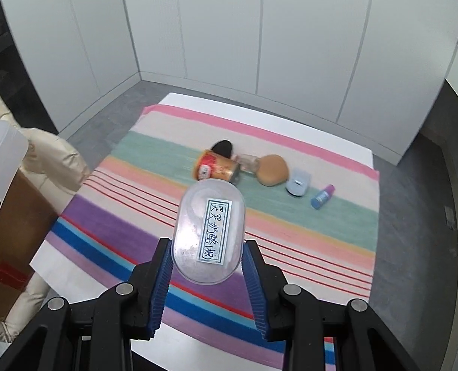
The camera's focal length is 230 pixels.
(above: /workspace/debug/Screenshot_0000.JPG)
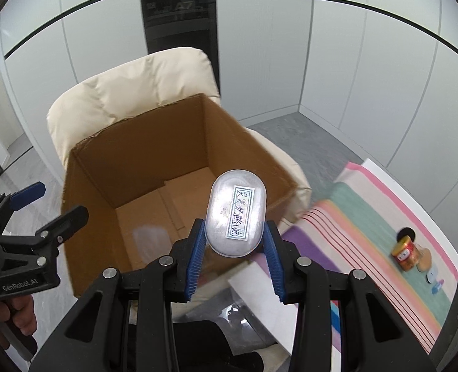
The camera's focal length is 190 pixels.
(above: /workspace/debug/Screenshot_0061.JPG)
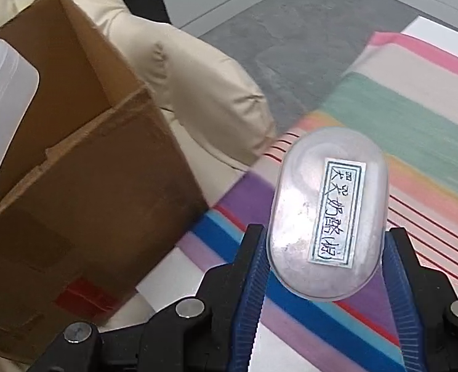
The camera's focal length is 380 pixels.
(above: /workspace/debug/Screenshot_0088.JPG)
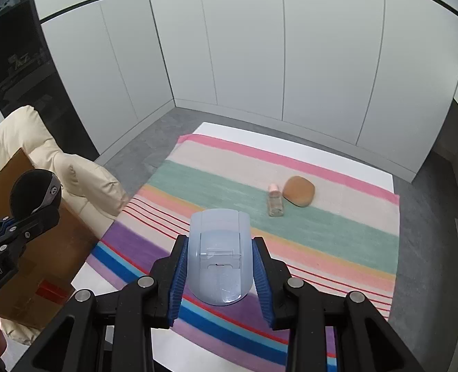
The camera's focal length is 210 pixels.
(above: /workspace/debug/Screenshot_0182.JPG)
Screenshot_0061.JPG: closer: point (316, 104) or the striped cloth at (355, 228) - the striped cloth at (355, 228)
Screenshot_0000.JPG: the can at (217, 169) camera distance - 14.1 inches
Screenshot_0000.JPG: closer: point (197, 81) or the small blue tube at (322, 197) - the small blue tube at (322, 197)
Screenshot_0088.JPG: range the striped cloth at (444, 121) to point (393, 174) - 4.0 inches
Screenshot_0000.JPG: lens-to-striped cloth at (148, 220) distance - 14.0 inches
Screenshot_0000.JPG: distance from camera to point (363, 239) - 13.6 inches
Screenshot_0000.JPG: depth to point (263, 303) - 2.9 inches
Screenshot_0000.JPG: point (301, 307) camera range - 2.6 inches
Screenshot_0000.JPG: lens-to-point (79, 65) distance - 38.7 inches
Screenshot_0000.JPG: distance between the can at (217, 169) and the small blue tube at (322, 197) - 7.3 inches
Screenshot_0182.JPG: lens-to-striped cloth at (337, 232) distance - 13.5 inches
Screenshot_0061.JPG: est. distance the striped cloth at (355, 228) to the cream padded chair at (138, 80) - 25.9 inches
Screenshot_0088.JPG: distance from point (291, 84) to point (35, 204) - 38.2 inches
